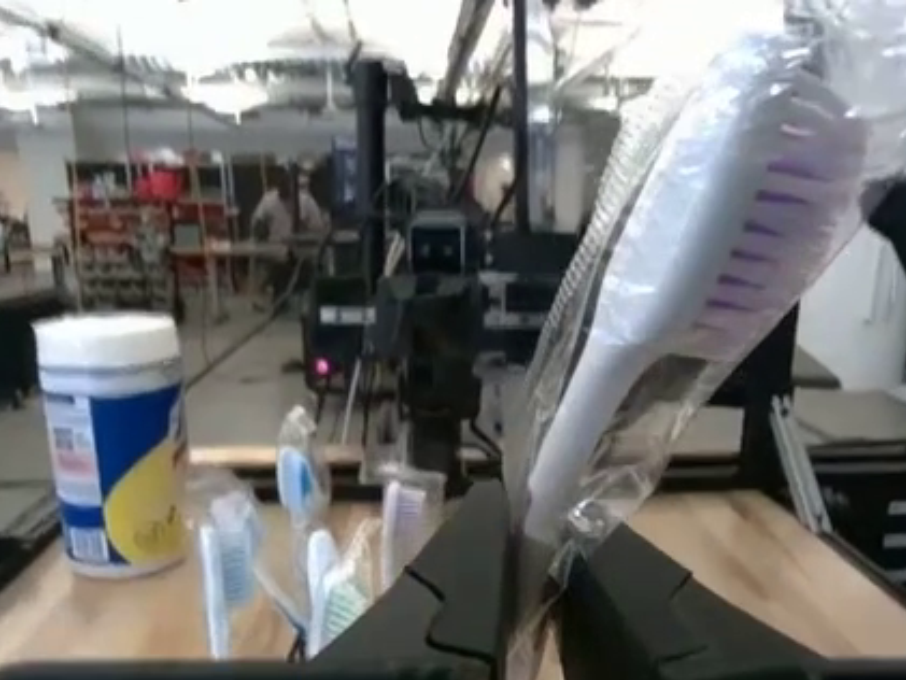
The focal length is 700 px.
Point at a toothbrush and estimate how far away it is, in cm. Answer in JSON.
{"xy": [741, 205], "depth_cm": 7.5}
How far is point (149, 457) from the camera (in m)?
0.575
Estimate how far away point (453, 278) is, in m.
0.528
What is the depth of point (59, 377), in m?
0.541
